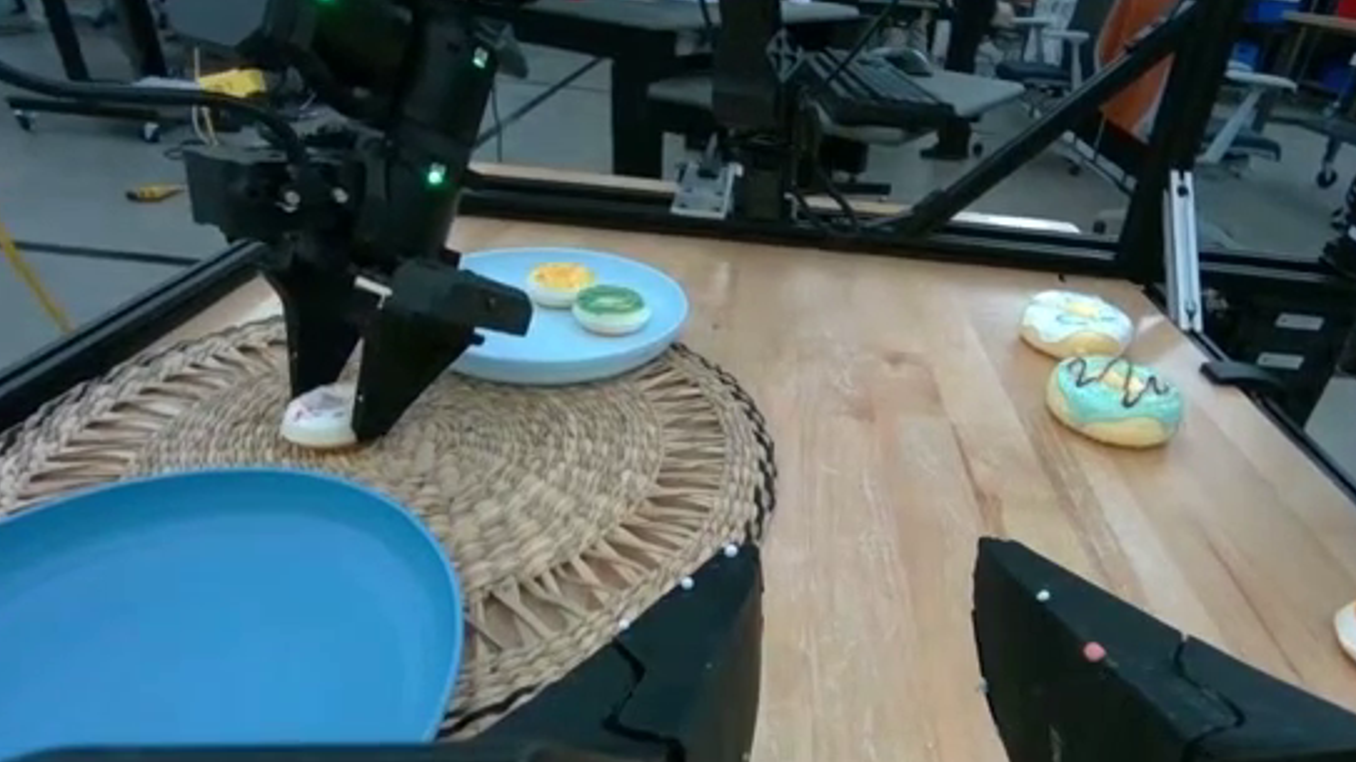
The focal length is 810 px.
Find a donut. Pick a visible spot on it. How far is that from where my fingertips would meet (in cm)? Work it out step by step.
Where the fingertips would meet: at (860, 562), depth ≈ 11.0 cm
Donut: at (318, 418), depth ≈ 39.0 cm
Forward = object depth - fingertip depth = 39.0 - 11.0 = 28.0 cm
Right of the fingertips ≈ -23.7 cm
Down from the fingertips ≈ -2.0 cm
Distance = sqrt(forward^2 + right^2 + down^2) = sqrt(28.0^2 + (-23.7)^2 + (-2.0)^2) = 36.7 cm
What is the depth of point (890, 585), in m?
0.367
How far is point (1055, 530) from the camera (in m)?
0.415
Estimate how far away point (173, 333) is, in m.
0.492
